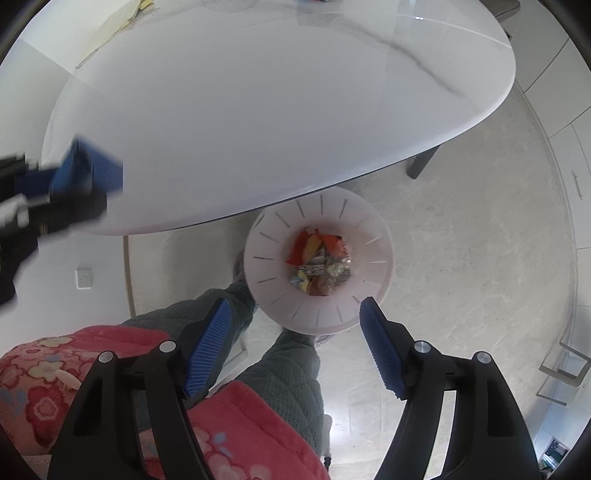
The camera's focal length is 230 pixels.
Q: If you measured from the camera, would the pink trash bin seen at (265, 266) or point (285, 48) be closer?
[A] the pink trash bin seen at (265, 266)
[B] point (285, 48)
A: B
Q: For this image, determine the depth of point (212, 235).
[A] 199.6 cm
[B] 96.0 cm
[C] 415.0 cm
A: B
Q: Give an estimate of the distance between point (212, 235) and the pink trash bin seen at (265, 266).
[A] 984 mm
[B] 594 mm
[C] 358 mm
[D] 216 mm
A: B
